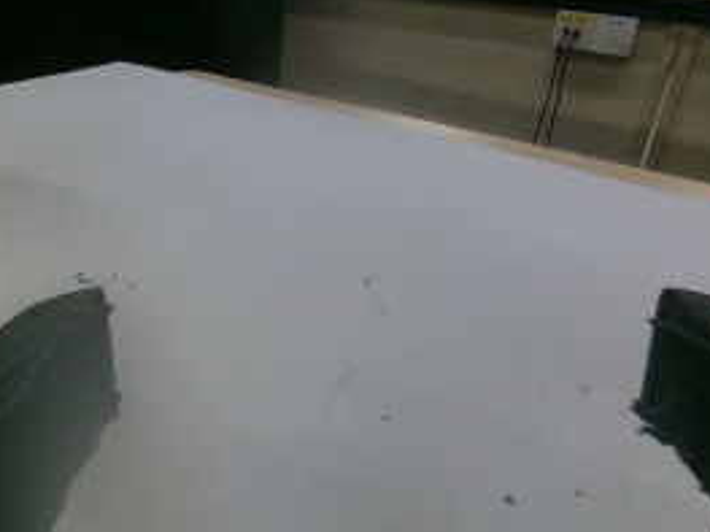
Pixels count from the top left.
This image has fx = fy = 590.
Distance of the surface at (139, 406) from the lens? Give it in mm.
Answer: Roughly 196 mm.
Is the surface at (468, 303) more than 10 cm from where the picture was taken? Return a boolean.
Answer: True
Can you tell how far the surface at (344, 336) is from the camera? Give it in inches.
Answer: The camera is 9.4 in from the surface at (344, 336).
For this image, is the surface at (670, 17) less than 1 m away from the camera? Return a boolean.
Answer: False
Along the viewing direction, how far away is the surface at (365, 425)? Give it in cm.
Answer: Depth: 19.7 cm.
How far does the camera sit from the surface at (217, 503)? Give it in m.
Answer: 0.166 m from the camera.
